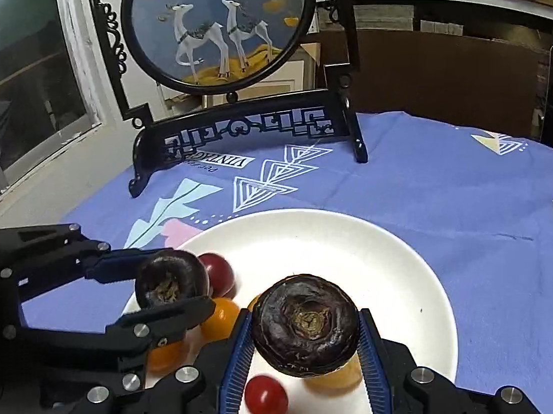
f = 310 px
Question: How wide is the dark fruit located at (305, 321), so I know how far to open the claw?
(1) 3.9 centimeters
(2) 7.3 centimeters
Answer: 1

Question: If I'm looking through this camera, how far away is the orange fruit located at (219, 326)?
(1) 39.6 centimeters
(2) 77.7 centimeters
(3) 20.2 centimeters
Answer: 3

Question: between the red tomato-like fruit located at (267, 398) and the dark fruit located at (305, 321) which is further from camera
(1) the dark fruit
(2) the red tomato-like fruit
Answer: 2

